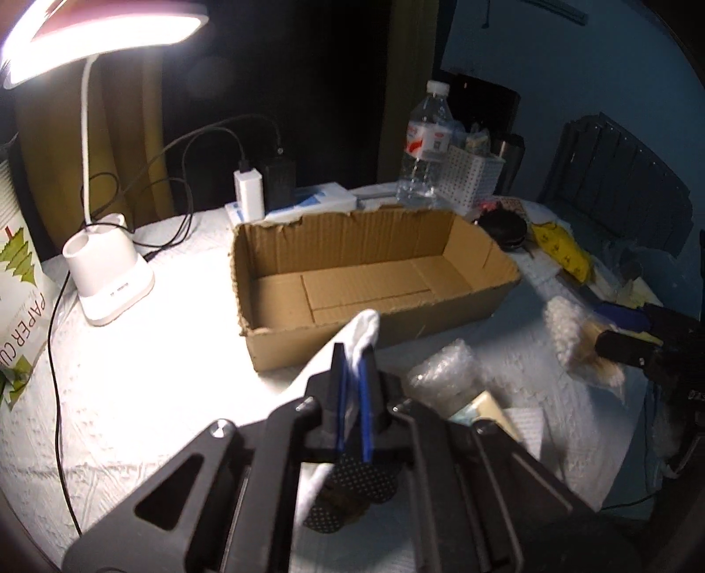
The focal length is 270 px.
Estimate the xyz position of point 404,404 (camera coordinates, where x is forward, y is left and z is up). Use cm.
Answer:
(7.9, -1.7, -3.8)

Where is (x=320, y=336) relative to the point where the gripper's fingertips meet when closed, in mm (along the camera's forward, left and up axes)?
(48, 20, 0)

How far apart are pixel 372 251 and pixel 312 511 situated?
263 mm

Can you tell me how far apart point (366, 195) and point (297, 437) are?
1.447 feet

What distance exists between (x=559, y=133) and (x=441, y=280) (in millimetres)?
2092

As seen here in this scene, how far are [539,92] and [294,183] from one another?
2129mm

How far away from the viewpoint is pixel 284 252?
270 mm

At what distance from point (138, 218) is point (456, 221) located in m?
0.562

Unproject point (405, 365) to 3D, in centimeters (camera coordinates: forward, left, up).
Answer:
(22.8, -4.8, -7.1)

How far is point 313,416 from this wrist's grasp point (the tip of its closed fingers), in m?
0.056

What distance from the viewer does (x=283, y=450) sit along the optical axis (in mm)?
59

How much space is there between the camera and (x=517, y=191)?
1.770 meters

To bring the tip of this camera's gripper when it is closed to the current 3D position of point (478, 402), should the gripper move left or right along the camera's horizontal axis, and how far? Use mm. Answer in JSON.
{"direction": "right", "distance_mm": 83}

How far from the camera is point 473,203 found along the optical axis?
47.1 centimetres

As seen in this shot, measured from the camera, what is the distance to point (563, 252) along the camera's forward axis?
0.366 meters

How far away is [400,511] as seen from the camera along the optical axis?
13.5 centimetres

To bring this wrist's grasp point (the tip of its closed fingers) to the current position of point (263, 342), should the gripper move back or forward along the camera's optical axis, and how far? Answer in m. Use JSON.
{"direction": "forward", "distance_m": 0.034}

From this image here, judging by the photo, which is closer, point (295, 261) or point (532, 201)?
point (295, 261)

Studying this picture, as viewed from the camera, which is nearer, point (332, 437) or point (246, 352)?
point (332, 437)

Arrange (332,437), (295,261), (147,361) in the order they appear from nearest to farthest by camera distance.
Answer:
(332,437) → (147,361) → (295,261)

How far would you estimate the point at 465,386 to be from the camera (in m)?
0.171

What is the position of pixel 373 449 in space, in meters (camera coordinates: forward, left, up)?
(0.064, -0.006, -0.045)

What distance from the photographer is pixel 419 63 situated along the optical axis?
728 millimetres

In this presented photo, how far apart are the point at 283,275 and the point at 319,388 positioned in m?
0.207

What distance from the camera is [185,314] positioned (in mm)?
233

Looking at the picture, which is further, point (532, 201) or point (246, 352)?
point (532, 201)

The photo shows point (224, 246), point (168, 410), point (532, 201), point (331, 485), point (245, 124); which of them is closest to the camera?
point (331, 485)
